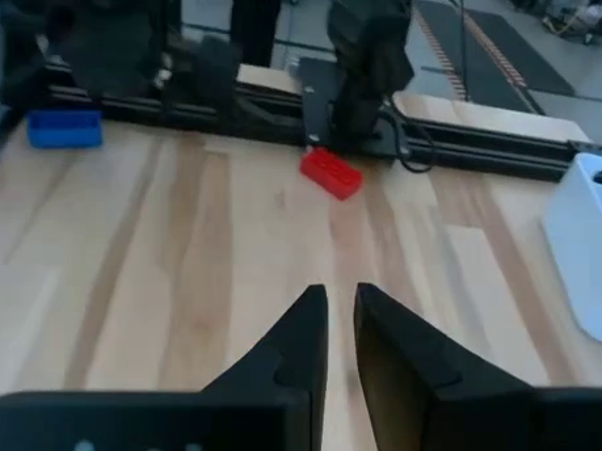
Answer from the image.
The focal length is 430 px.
Range to the spot at pixel 568,190?
1) 0.453 meters
2) 0.252 meters
3) 0.814 meters
4) 1.464 meters
1)
Which is nearer to the camera, would you say: the spot at pixel 449,75 or the spot at pixel 79,237?
1) the spot at pixel 449,75
2) the spot at pixel 79,237
2)
What's the z-distance of the spot at pixel 373,25 from the camera?
1) 0.404 meters
2) 0.276 meters
1)
Which is more close to camera, the spot at pixel 231,358 or the spot at pixel 425,49?
1) the spot at pixel 231,358
2) the spot at pixel 425,49
1)
